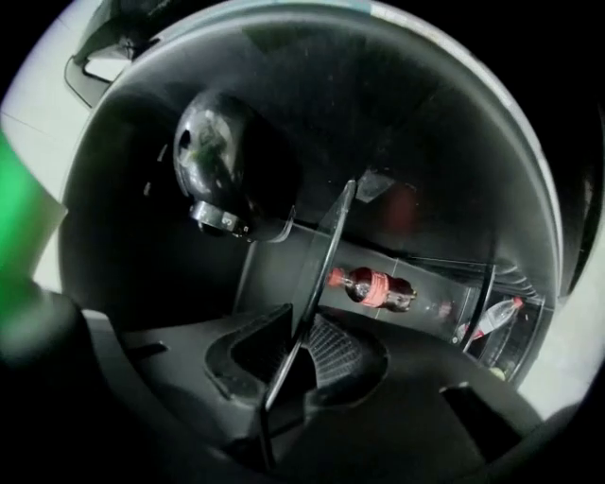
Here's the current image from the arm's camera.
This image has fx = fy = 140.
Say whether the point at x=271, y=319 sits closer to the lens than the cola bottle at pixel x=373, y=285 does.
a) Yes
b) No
a)
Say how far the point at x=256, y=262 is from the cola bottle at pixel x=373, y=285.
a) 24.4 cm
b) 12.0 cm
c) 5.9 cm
a)
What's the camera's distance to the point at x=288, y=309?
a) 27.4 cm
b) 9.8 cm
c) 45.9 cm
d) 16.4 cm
b)
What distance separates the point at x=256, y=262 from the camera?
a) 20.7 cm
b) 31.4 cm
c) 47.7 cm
b)
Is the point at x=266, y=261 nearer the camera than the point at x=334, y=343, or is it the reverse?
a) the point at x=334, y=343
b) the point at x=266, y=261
a)
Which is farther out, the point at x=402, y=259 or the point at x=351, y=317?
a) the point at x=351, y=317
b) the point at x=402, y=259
b)
